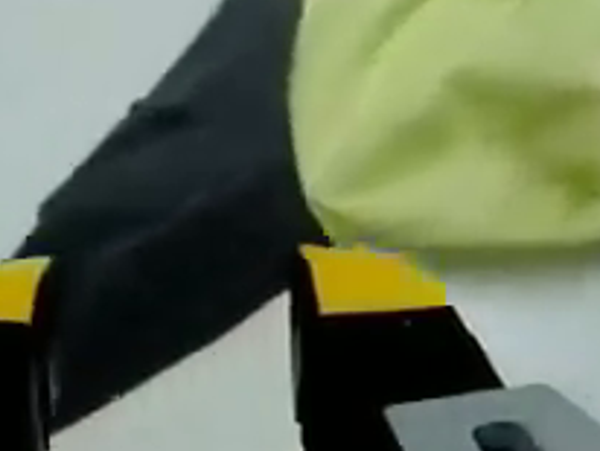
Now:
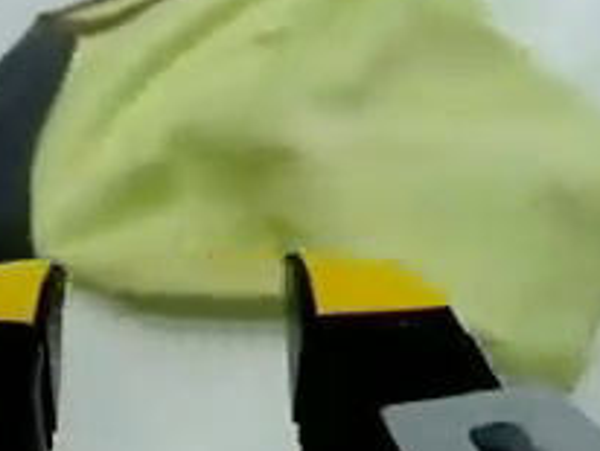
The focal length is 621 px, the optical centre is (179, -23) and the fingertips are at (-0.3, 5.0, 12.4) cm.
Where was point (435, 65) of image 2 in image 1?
out of view
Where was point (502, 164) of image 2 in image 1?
out of view
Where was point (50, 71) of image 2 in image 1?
[282, 16]
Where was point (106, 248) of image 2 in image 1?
[391, 199]
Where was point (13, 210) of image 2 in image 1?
[275, 160]
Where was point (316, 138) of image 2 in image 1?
out of view
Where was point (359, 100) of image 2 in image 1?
out of view
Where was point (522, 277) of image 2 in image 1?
out of view
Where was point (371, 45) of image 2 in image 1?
out of view
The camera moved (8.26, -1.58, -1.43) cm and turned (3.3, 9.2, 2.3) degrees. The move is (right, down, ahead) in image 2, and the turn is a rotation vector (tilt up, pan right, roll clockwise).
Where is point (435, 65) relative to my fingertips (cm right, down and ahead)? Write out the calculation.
Same point in image 1: out of view, so can't triangulate
Depth ≈ 24.5 cm
Right of the camera ≈ 10.8 cm
Down from the camera ≈ 3.7 cm
Offset = (right, down, depth) - fingertips = (10.8, 3.7, 24.5) - (-0.3, 5.0, 12.4) = (11.1, -1.3, 12.1) cm
If I closed now, would that point be between the fingertips? no
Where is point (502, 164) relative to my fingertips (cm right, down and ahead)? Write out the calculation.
Same point in image 1: out of view, so can't triangulate
Depth ≈ 19.7 cm
Right of the camera ≈ 11.8 cm
Down from the camera ≈ 6.8 cm
Offset = (right, down, depth) - fingertips = (11.8, 6.8, 19.7) - (-0.3, 5.0, 12.4) = (12.1, 1.8, 7.3) cm
If I closed now, would that point be between the fingertips? no
